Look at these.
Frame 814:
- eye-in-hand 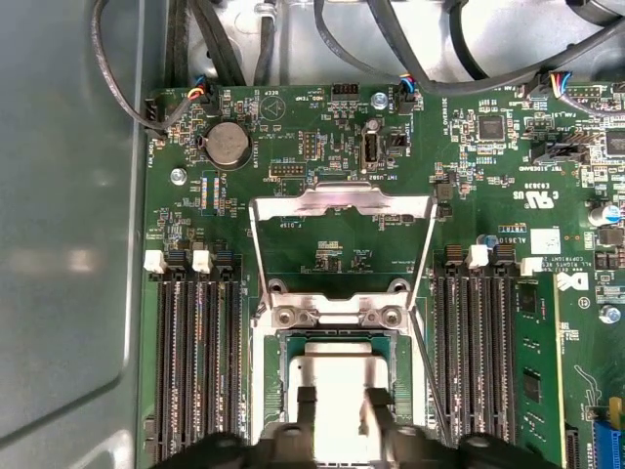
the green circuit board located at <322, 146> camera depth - 18 cm.
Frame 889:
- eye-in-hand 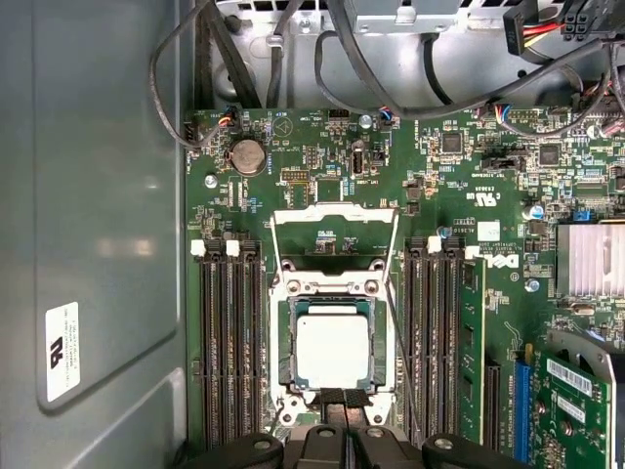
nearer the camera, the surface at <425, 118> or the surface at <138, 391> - The surface at <138, 391>.
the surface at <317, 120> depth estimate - 23 cm.
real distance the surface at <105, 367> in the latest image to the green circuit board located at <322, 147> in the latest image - 16 cm.
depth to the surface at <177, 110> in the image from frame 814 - 17 cm.
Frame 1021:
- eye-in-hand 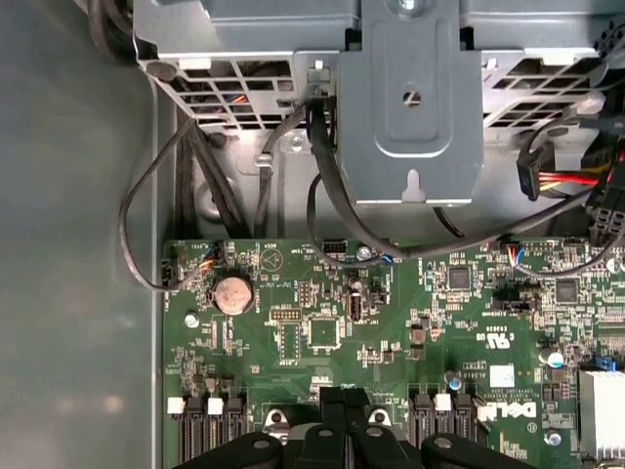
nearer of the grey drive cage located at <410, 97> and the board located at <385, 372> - The grey drive cage.
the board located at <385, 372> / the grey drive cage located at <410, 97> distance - 14 cm.
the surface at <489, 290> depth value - 21 cm.
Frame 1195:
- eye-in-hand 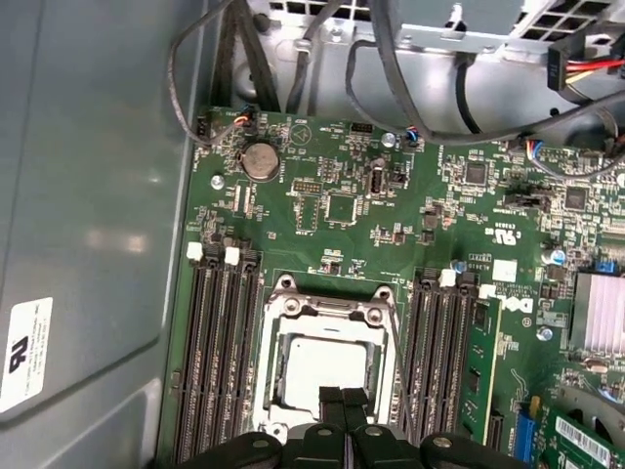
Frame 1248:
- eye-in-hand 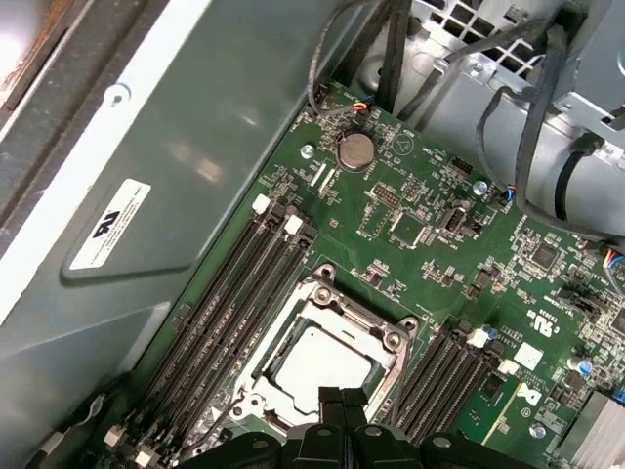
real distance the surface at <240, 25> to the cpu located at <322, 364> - 17 cm.
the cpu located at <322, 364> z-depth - 21 cm.
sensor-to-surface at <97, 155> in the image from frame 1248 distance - 7 cm.
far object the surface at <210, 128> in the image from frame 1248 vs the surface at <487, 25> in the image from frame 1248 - The surface at <487, 25> in the image from frame 1248.
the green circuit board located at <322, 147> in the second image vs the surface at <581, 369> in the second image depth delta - 5 cm.
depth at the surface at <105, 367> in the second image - 16 cm.
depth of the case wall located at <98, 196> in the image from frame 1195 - 14 cm.
